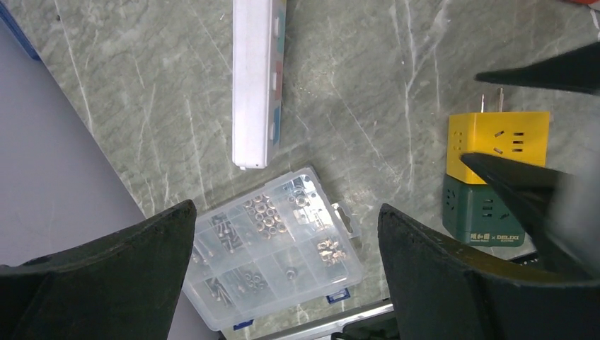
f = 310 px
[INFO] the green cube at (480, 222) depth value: 26.5 cm.
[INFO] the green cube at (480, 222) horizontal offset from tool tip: Right by 16.4 cm.
